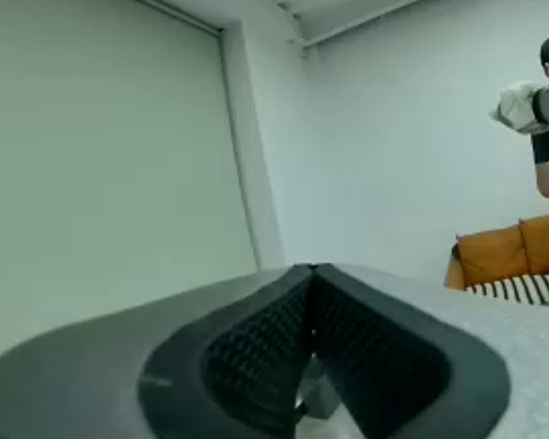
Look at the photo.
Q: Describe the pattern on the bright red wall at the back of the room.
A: The wall at the back isn't red or patterned; it is plain white.
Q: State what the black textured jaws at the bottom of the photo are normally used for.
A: gripping and holding objects
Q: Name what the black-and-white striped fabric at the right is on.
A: an orange-brown sofa
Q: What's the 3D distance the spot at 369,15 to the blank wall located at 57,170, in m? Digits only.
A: 2.47
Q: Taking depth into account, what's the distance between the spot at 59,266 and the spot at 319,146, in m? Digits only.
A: 2.03
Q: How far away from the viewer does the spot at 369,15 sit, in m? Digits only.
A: 2.08
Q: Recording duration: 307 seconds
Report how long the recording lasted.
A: 307 seconds
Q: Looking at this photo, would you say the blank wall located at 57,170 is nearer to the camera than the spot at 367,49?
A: yes
